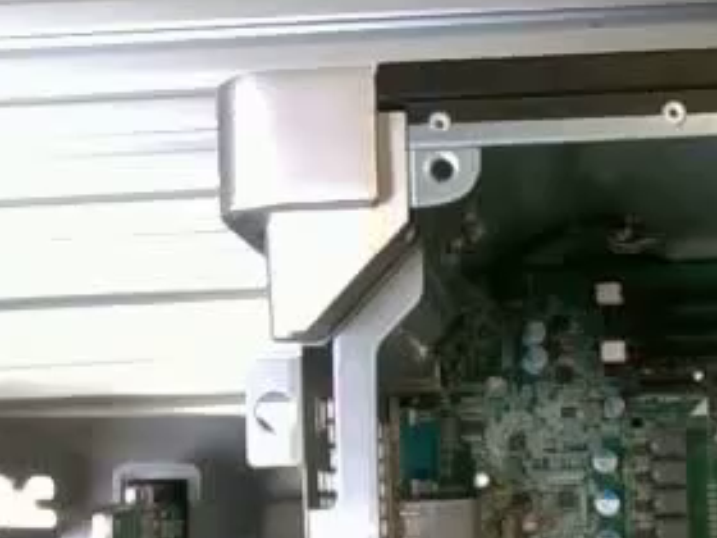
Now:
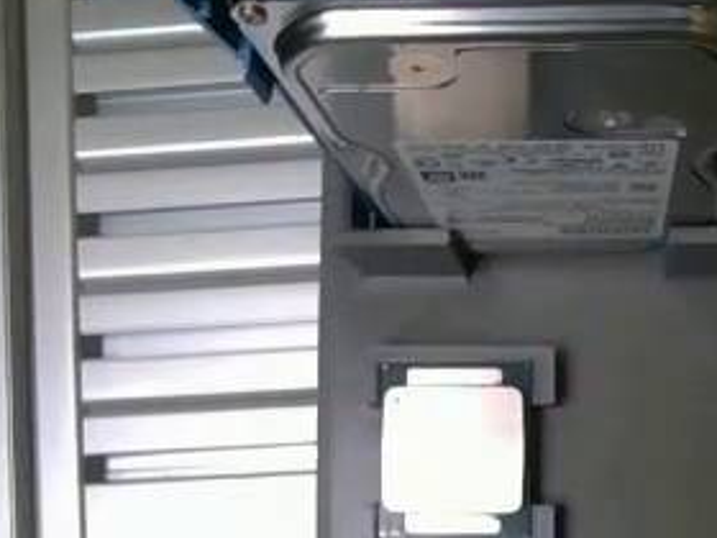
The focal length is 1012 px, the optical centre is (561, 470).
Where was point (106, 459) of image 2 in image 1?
out of view
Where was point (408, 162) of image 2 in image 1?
out of view
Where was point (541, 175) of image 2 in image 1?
out of view
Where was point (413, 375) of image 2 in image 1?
out of view
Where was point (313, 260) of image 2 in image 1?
out of view
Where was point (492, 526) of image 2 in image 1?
out of view
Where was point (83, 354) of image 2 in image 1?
out of view
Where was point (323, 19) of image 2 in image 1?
out of view
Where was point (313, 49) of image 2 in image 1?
out of view
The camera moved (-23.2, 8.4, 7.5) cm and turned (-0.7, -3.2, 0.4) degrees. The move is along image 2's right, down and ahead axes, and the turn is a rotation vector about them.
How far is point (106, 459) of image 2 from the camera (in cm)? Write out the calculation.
Match in image 1: out of view, so can't triangulate
Depth by eye ≈ 32.8 cm
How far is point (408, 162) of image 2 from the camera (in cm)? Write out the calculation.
Match in image 1: out of view, so can't triangulate
Depth by eye ≈ 22.8 cm
